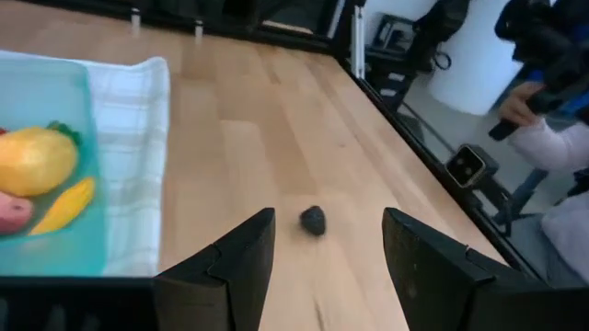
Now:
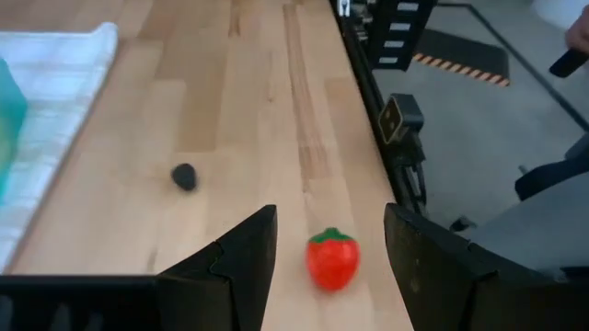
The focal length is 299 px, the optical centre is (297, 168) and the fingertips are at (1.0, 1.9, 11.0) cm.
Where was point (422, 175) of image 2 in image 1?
[507, 212]
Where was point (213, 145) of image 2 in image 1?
[317, 188]
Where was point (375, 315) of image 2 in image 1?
out of view
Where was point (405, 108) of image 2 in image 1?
[483, 156]
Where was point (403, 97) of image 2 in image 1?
[474, 147]
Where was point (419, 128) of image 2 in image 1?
[493, 172]
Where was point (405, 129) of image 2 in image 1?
[484, 173]
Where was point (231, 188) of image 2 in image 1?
[356, 233]
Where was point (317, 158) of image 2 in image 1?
[411, 202]
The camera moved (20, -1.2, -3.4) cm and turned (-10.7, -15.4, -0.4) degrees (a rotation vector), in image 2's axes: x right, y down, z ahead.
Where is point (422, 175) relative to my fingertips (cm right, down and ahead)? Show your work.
In image 1: (507, 212)
Lens distortion: small
With the camera's turn undone = (507, 212) rotated by (10.7, 15.4, 0.4) degrees = (655, 162)
Parallax in x = 655 - 422 = 233 px
Pixels from centre = 655 - 297 = 358 px
Depth = (focal length × move right - pixels from centre × move ahead) / parallax = (299 × 20 - 358 × (-3.4)) / 233 = (5980 - (-1217.2)) / 233 = 7197.2 / 233 = 30.9 cm
Right of the camera ≈ 13.1 cm
Down from the camera ≈ 0.7 cm
Offset = (right, down, depth) - fingertips = (13.1, 0.7, 30.9) - (1.0, 1.9, 11.0) = (12.1, -1.2, 19.9) cm
Between the fingers? no
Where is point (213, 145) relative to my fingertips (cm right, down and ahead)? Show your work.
In image 1: (317, 188)
Lens distortion: small
With the camera's turn undone = (317, 188) rotated by (10.7, 15.4, 0.4) degrees = (402, 132)
Parallax in x = 402 - 213 = 189 px
Pixels from centre = 402 - 297 = 105 px
Depth = (focal length × move right - pixels from centre × move ahead) / parallax = (299 × 20 - 105 × (-3.4)) / 189 = (5980 - (-357)) / 189 = 6337 / 189 = 33.5 cm
Right of the camera = (x - centre x) × depth / focal length = (213 - 297) × 33.5 / 299 = -9.4 cm
Down from the camera = (y - centre y) × depth / focal length = (145 - 168) × 33.5 / 299 = -2.6 cm
Offset = (right, down, depth) - fingertips = (-9.4, -2.6, 33.5) - (1.0, 1.9, 11.0) = (-10.4, -4.5, 22.5) cm
Between the fingers? no
